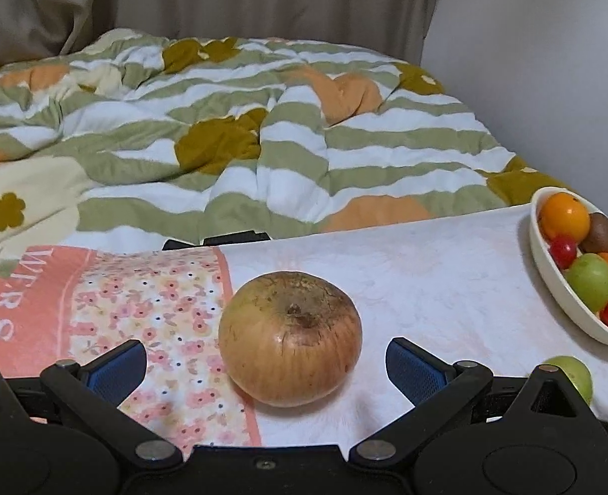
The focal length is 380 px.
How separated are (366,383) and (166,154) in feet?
1.691

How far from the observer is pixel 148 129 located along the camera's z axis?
0.618 metres

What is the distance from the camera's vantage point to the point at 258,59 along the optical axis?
0.894 meters

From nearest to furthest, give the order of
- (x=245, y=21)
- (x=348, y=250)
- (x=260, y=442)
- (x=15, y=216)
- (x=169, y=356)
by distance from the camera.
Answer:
(x=260, y=442), (x=169, y=356), (x=348, y=250), (x=15, y=216), (x=245, y=21)

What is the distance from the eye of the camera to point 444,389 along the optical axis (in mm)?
86

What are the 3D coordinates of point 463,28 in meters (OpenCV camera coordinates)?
(0.537, -0.706, 0.991)

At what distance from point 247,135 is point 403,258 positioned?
16.79 inches

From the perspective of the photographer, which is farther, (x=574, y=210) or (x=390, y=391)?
(x=574, y=210)

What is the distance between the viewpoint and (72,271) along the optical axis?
0.782 feet

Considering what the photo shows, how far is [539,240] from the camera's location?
0.280m

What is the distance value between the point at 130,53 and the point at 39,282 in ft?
2.762

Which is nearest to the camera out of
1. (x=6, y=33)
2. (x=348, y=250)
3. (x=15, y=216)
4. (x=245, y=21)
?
(x=348, y=250)

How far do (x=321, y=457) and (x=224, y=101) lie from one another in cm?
76.6

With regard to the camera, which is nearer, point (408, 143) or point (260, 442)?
point (260, 442)

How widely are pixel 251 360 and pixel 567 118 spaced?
0.993 m

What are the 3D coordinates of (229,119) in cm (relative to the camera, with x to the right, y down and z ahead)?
(-14.1, -24.9, 69.1)

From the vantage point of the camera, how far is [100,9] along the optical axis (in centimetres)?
86.2

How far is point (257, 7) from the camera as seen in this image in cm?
107.2

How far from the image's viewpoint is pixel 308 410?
197mm

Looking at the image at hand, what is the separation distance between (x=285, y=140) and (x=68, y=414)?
0.567 m

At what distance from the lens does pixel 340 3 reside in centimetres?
115.0

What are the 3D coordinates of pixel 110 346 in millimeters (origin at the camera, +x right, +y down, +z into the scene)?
(-115, 59, 198)

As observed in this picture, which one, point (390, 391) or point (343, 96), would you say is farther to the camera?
point (343, 96)
